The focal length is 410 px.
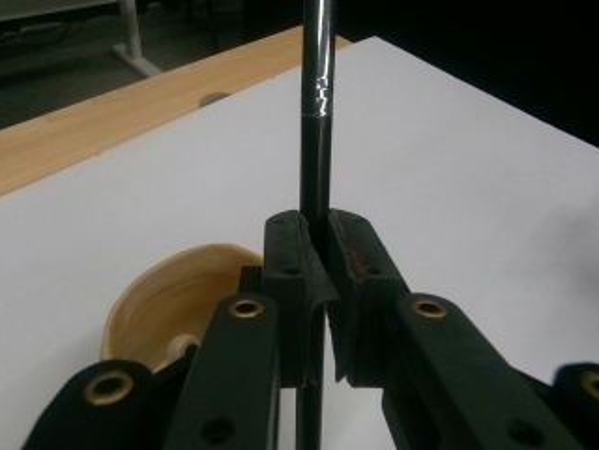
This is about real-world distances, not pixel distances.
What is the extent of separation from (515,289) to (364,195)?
12.7 centimetres

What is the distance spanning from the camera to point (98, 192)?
282 mm

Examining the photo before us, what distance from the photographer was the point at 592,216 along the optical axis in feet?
1.196

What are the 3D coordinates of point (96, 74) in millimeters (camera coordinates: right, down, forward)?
(-797, -591, 1538)

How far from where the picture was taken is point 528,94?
2.174ft

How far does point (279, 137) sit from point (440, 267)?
172 millimetres

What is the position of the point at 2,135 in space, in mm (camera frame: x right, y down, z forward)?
(-254, -76, 329)

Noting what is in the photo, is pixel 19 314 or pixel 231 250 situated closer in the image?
pixel 231 250

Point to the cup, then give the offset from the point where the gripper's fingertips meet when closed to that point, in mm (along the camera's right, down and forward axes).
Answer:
(176, 302), offset (-61, 29, 75)

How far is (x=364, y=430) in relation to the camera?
0.212 m

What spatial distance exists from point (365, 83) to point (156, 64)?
1441mm

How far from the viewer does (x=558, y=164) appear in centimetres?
40.9

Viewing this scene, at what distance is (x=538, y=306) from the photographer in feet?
0.949

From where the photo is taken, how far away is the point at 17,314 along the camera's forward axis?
21.4 centimetres

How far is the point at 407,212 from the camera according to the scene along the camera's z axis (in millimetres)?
327

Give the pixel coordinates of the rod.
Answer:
(317,104)

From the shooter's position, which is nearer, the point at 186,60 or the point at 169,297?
the point at 169,297

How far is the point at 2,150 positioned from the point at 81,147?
60 millimetres

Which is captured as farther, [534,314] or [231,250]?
[534,314]
